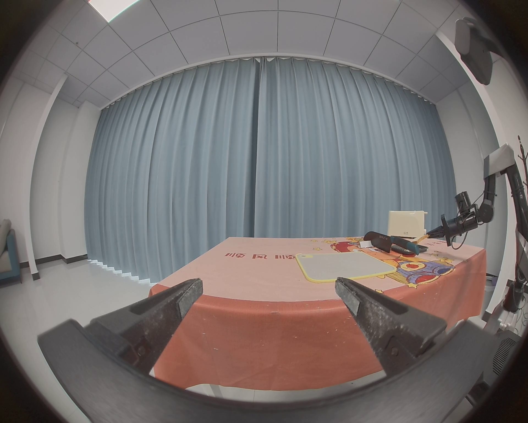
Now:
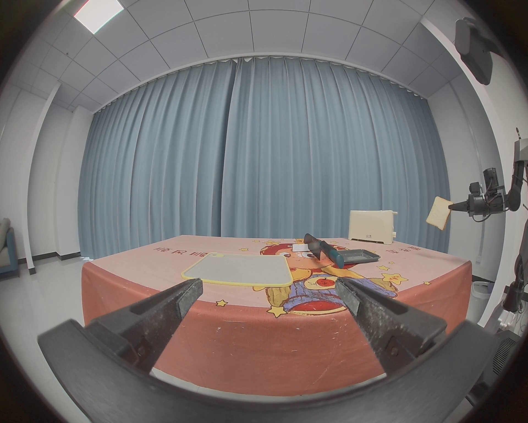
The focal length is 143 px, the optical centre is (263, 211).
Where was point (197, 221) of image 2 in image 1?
[228, 222]
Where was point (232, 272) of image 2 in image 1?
[346, 269]
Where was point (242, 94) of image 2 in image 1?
[269, 93]
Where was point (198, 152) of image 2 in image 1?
[227, 151]
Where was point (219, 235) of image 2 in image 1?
[250, 236]
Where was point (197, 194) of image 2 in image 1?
[227, 194]
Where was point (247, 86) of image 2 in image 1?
[273, 86]
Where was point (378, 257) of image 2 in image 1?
[426, 248]
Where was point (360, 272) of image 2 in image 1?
[424, 258]
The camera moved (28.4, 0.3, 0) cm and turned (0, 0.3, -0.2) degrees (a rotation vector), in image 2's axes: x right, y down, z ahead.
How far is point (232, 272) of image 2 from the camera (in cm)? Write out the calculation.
Same point in image 1: (346, 269)
Lens distortion: too large to triangulate
Depth ≈ 32.2 cm
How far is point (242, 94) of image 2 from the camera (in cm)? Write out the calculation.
Same point in image 1: (269, 93)
Lens distortion: too large to triangulate
Depth ≈ 124.4 cm
